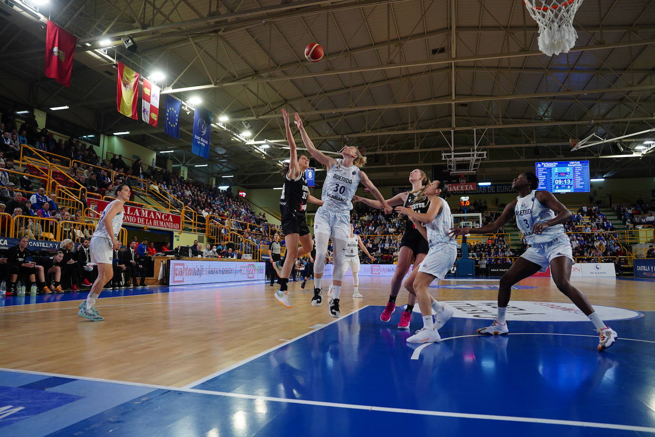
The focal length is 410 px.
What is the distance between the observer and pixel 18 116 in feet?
65.7

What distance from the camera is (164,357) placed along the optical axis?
337 cm

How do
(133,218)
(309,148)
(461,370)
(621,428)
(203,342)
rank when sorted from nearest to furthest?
1. (621,428)
2. (461,370)
3. (203,342)
4. (309,148)
5. (133,218)

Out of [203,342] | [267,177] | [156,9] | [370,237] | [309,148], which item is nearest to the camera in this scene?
[203,342]

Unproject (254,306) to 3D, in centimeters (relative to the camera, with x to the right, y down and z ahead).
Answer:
(-133, 160, 757)

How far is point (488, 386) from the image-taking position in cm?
261

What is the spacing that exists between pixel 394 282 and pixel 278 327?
5.17ft

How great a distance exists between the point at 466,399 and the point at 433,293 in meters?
8.76

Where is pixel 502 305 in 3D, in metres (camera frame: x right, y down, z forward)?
(1.88, 0.94, 4.46)

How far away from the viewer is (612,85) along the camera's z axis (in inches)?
792

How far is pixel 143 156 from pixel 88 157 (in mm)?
8135

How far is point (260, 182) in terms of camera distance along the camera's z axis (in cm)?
4069

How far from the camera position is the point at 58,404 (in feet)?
7.32

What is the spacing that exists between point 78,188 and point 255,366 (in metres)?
15.7

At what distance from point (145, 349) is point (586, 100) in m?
26.3

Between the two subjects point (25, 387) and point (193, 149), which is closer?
point (25, 387)

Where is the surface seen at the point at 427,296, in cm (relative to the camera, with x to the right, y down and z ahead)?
(103, 80, 425)

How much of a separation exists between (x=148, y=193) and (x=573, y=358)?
878 inches

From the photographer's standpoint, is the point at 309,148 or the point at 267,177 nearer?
the point at 309,148

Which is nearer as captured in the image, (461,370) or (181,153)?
(461,370)

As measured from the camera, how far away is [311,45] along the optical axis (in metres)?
9.22

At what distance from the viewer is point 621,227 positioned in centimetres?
3166

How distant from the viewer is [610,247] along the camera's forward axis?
26.3 metres
